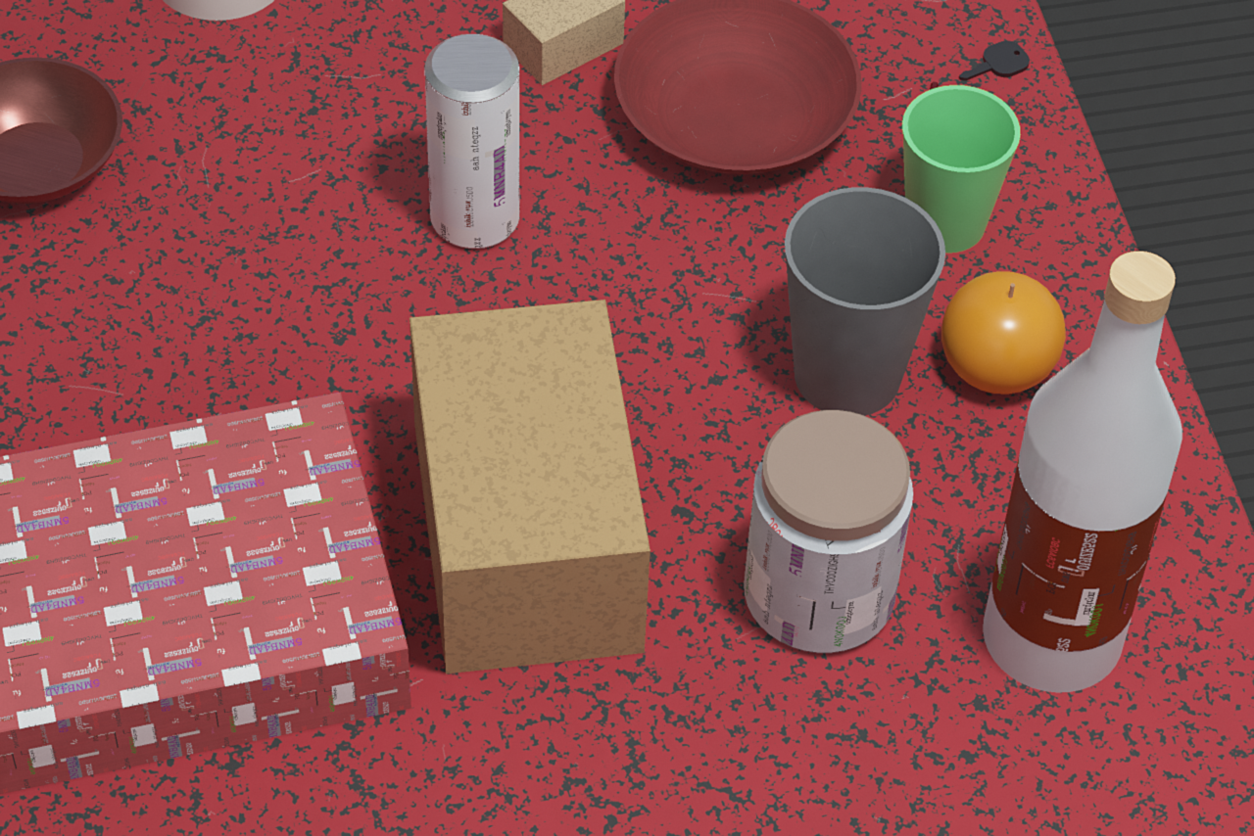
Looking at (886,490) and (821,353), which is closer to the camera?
(886,490)

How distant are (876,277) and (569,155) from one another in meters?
0.228

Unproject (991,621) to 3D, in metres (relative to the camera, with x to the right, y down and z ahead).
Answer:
(0.195, 0.108, 1.620)

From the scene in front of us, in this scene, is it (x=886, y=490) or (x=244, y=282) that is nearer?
(x=886, y=490)

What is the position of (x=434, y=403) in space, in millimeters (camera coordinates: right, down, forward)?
(-102, -8, 1606)

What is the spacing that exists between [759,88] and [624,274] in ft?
0.560

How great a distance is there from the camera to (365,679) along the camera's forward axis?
1572mm

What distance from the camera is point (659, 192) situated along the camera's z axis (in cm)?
183.1

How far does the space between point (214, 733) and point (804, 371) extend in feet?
1.291

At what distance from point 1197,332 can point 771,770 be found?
1455 millimetres

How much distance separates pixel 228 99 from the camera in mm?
1868

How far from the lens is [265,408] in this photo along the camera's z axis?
164.9 cm

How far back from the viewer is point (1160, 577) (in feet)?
5.476

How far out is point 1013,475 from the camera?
170.9 centimetres

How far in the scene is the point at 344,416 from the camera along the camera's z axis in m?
1.647

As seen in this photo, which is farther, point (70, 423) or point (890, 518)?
point (70, 423)

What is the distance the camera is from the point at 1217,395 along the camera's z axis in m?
2.890
